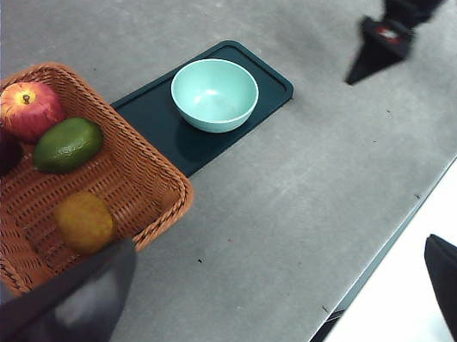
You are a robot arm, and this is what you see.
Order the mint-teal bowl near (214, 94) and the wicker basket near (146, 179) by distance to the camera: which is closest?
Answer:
the wicker basket
